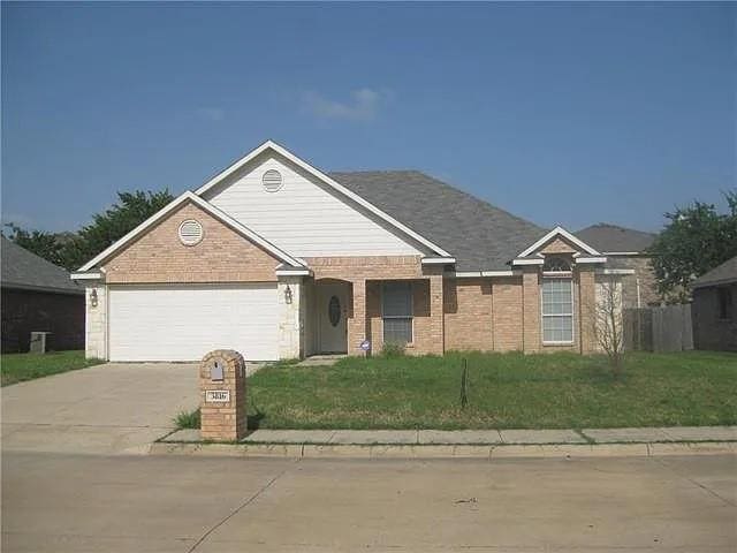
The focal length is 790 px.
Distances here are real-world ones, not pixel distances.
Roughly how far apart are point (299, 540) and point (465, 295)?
692 inches

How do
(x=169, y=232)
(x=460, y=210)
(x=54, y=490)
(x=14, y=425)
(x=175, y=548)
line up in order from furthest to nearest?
(x=460, y=210)
(x=169, y=232)
(x=14, y=425)
(x=54, y=490)
(x=175, y=548)

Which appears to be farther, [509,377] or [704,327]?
[704,327]

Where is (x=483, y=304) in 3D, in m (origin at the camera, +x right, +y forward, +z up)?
(3.46, 23.84, -0.85)

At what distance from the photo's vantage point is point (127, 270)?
2211cm

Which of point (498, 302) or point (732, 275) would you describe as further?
point (732, 275)

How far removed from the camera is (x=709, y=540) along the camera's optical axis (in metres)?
6.59

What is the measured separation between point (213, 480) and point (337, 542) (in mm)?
3186

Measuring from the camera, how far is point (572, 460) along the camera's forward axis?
1065 cm

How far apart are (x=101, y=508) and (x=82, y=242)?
3734cm

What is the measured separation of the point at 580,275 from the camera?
76.5 feet

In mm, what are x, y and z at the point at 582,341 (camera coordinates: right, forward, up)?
(6332, 23438, -1929)

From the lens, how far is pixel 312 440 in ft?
38.4

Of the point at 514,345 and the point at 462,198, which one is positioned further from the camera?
the point at 462,198

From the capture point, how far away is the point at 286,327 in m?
21.7

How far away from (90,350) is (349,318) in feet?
24.1

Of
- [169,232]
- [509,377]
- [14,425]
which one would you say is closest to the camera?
[14,425]

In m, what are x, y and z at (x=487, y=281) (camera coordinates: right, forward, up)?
(3.59, 23.80, -0.16)

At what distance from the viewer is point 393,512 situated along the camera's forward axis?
25.2 ft

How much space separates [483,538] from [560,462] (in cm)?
405

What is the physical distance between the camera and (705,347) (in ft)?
104

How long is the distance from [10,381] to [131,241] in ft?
18.8

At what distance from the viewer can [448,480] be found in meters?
9.24
